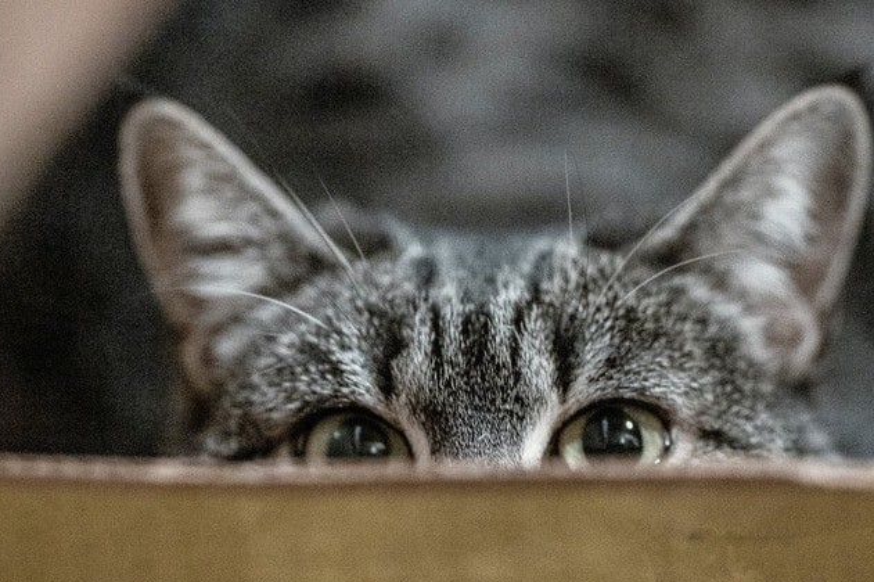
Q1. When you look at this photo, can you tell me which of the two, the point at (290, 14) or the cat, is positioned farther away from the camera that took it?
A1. the point at (290, 14)

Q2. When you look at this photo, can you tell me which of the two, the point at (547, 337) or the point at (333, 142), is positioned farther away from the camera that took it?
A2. the point at (333, 142)

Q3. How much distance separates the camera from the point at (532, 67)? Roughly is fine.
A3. roughly 30 cm

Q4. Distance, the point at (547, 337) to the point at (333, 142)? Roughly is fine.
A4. roughly 10 cm

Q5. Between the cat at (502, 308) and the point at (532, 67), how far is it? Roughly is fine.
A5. roughly 10 cm

